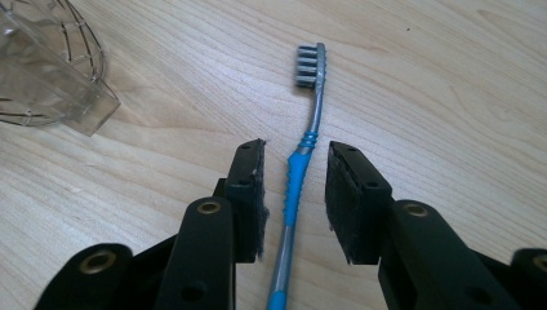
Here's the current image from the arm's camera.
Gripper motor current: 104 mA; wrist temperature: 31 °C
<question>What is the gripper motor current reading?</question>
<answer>The gripper motor current is 104 mA.</answer>
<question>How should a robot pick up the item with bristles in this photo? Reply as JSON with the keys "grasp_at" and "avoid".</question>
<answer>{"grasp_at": "the handle, with a gentle grip from both sides", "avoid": "touching the bristles"}</answer>
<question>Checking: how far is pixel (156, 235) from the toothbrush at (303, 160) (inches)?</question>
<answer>Approx. 3.4 in.</answer>
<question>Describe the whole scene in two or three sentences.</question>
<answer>A blue and grey toothbrush lies on a light wood-grain surface, with its bristled head toward the top of the photo. Two black gripper jaws reach in from the bottom, one on each side of the handle. A clear, see-through object with thin curved bars is partly visible in the top left corner.</answer>
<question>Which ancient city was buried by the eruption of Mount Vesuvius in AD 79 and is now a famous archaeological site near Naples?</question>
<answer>The city was Pompeii.</answer>
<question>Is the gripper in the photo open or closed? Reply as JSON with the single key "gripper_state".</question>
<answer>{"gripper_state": "open"}</answer>
